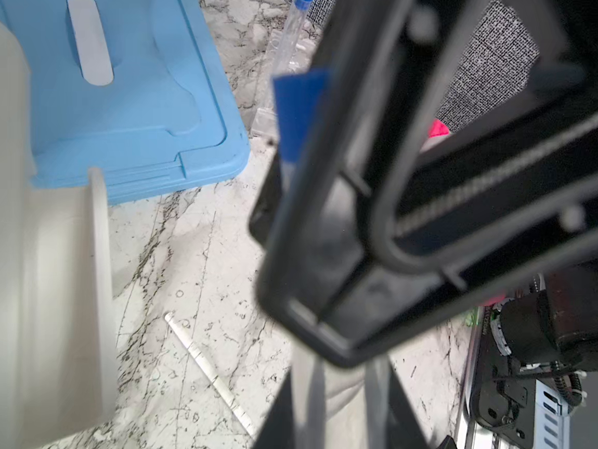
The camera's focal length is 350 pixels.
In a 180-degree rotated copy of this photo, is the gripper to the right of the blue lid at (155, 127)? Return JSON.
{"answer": "no"}
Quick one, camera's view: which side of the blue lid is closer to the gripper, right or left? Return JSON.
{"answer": "right"}
